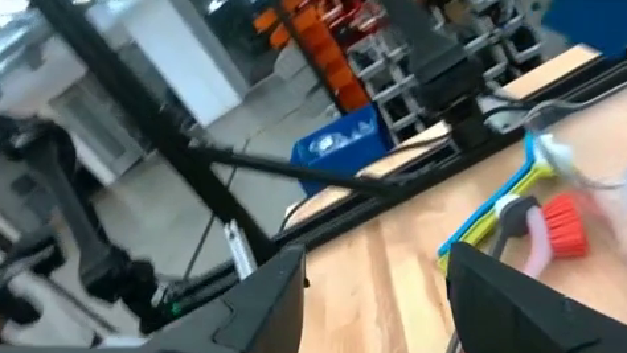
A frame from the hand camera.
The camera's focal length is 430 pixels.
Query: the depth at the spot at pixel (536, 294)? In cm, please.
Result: 7.3 cm.
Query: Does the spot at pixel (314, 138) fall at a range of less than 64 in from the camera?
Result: No
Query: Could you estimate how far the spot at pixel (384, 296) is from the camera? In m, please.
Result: 0.484 m.
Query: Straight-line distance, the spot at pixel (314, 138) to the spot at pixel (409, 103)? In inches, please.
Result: ~24.9 in
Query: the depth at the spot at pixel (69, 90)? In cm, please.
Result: I'd estimate 486.8 cm.
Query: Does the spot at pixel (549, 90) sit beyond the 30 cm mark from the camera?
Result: Yes
